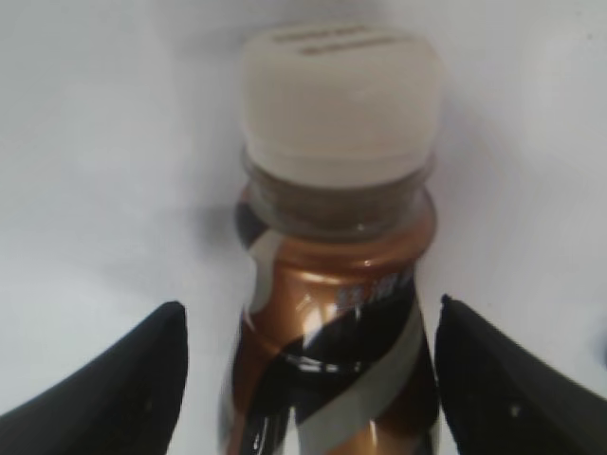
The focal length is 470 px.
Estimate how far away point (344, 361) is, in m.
0.085
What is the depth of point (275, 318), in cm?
8.5
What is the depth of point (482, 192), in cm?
12.0
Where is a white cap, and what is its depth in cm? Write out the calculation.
Pixel: (338, 68)
Endpoints: (243, 106), (439, 106)
Size in pixels = 439 - 243 = 196 px
True size ~ 4.5 cm
Distance = focal length * true size / size in pixels = 470 * 4.5 / 196 = 10.8 cm
